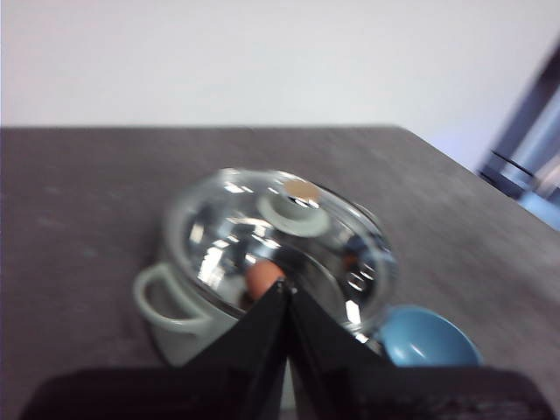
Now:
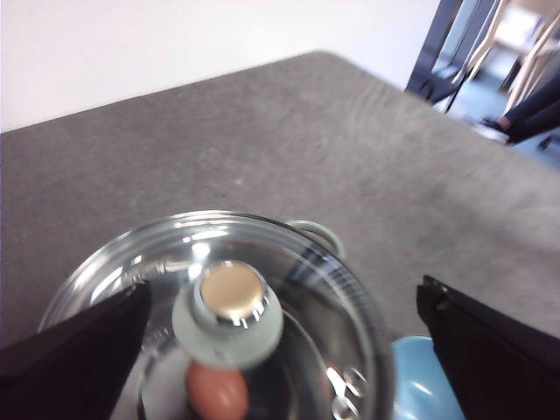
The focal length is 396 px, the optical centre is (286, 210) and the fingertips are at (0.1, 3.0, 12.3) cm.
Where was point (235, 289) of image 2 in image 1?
[302, 191]
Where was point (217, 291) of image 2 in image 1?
[293, 188]
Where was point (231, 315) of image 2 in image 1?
[297, 199]
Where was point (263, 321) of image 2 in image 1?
[314, 218]
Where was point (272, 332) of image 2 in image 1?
[316, 226]
